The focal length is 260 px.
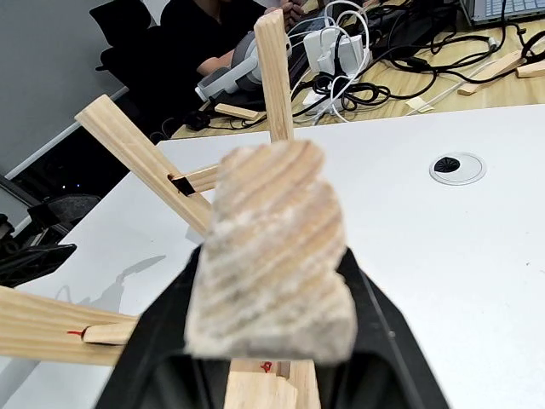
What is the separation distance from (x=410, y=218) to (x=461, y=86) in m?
0.276

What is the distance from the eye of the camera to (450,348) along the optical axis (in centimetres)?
20.9

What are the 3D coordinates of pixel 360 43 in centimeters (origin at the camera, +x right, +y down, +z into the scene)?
(16.5, -33.2, 48.7)

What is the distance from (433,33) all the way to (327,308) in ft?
2.278

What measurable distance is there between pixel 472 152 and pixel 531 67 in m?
0.200

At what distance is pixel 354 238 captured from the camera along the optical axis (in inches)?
11.99

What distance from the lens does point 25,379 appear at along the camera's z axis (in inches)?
14.49

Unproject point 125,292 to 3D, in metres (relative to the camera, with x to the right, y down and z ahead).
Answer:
(-0.227, 0.114, 0.399)

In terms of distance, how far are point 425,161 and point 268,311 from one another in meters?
0.351

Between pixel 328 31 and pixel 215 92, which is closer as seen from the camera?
pixel 328 31

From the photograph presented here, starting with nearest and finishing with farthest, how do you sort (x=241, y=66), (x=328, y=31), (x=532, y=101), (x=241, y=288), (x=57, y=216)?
1. (x=241, y=288)
2. (x=57, y=216)
3. (x=532, y=101)
4. (x=328, y=31)
5. (x=241, y=66)

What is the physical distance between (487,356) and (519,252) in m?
0.100

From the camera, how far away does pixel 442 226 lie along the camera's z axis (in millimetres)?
273

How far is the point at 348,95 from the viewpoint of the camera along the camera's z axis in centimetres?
47.0

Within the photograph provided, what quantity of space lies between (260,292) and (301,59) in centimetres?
76.7

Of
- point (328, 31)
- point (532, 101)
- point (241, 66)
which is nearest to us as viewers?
point (532, 101)

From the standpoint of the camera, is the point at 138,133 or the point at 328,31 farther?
the point at 328,31

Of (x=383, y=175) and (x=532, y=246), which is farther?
(x=383, y=175)

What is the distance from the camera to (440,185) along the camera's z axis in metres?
0.303

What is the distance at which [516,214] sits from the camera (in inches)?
9.89

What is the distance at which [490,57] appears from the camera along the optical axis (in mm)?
424

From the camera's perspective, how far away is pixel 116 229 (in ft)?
1.724

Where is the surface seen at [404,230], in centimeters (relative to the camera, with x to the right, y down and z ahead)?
(14.5, 1.3, 28.7)
